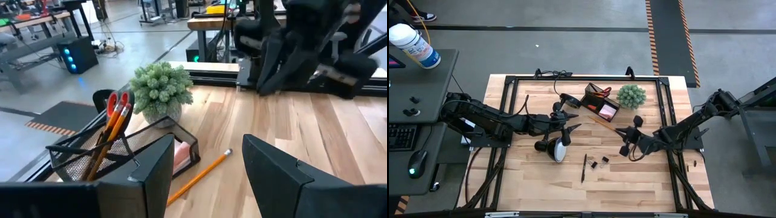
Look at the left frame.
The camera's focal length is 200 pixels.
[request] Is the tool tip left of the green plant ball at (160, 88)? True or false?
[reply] false
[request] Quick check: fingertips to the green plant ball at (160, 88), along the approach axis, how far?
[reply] The green plant ball at (160, 88): 30.2 cm.
